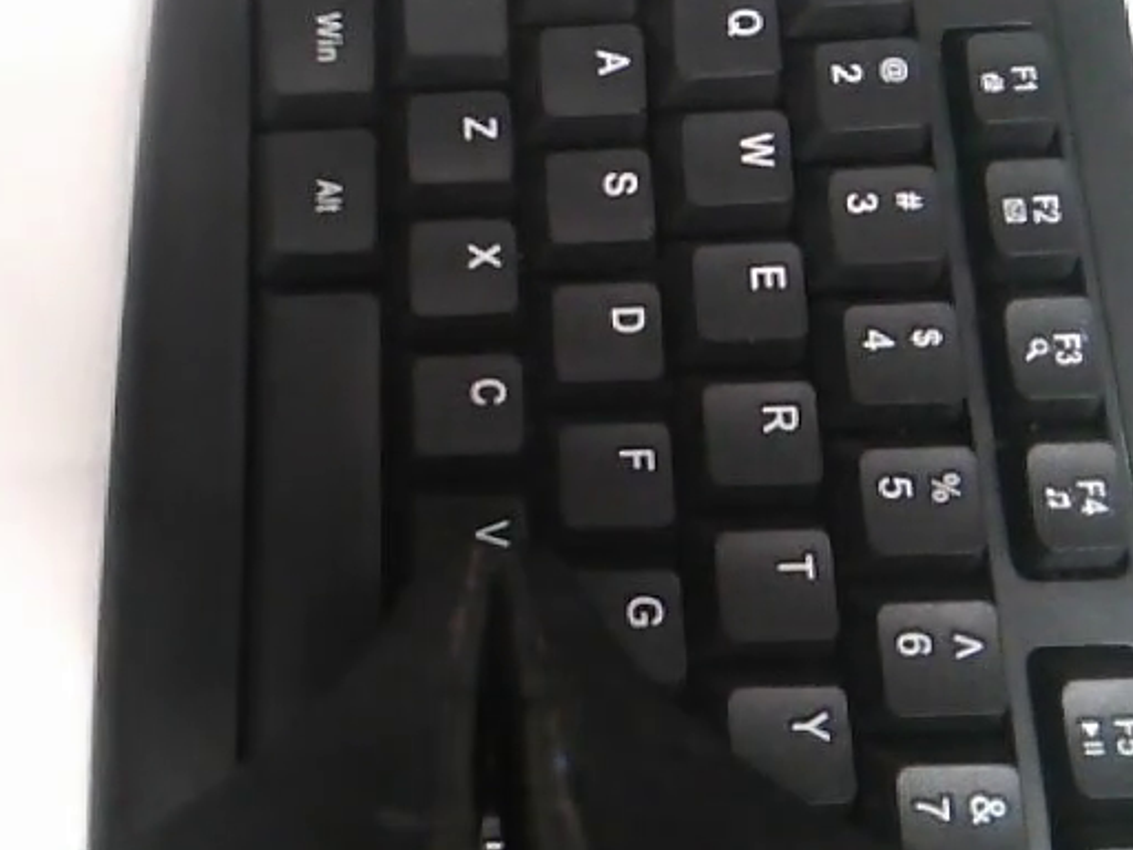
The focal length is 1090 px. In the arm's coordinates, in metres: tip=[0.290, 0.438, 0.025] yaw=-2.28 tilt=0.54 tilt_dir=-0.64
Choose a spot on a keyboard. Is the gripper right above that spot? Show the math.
Keyboard: at (771, 284)
Where the gripper would land: (495, 665)
Offset right in the image ≈ 0.036 m
Offset up in the image ≈ 0.050 m
Image right, in the arm's axes = (cos(yaw), sin(yaw)) = (cos(-2.28), sin(-2.28)) = (-0.651, -0.759)
Image up, in the arm's axes = (-sin(yaw), cos(yaw)) = (0.759, -0.651)
Move = offset right × image right + offset up × image up = 0.036 × (-0.651, -0.759) + 0.050 × (0.759, -0.651) = (0.015, -0.060) m
Target = tip + move = (0.290, 0.438) + (0.015, -0.060) = (0.305, 0.378) m
Length of the move = √(0.015² + (-0.060)²) = 0.062 m
Lined up (within 0.02 m)? 0.062 ≥ 0.02, so no
